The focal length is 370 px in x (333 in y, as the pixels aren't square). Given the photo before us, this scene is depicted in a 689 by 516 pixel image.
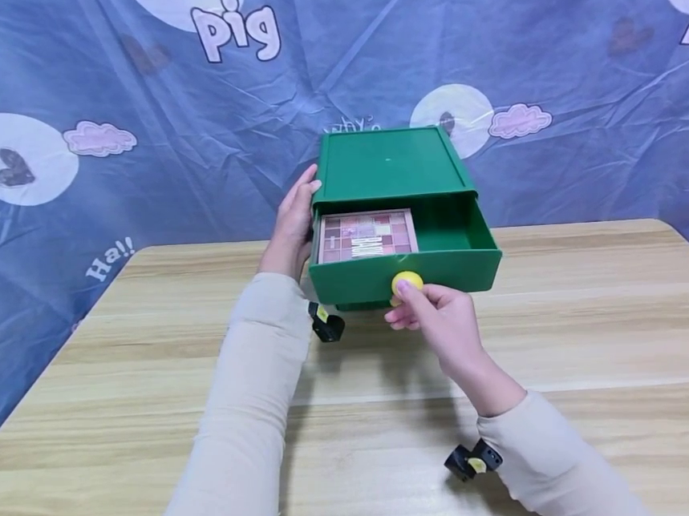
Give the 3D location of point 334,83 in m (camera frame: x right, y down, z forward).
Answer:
(-0.013, -0.267, 0.514)

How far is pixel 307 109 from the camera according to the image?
0.547 metres

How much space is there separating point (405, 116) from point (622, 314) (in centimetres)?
45.1

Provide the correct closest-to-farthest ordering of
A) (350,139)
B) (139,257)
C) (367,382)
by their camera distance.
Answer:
1. (367,382)
2. (350,139)
3. (139,257)

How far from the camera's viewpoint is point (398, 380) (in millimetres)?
466

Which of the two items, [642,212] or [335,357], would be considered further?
[642,212]

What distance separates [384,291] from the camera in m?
0.380

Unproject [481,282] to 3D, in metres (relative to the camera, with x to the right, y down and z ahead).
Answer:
(0.140, 0.028, 0.368)

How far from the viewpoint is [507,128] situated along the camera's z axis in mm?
548

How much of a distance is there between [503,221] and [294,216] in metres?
0.424

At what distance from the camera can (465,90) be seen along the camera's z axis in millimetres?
513

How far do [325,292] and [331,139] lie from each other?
280 mm

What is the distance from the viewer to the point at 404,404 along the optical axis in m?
0.445

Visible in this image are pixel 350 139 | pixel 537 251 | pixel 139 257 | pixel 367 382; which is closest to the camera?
pixel 367 382

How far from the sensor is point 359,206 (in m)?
0.435

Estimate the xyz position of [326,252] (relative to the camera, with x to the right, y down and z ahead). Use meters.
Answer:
(-0.018, -0.007, 0.405)

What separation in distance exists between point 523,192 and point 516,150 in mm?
90

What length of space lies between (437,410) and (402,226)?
0.246 m

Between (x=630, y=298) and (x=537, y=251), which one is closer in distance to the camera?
(x=630, y=298)

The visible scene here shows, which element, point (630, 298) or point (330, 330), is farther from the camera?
point (630, 298)

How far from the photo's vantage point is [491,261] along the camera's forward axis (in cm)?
34.8

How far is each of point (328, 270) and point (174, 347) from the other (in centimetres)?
32.4

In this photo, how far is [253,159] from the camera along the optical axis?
1.981 feet
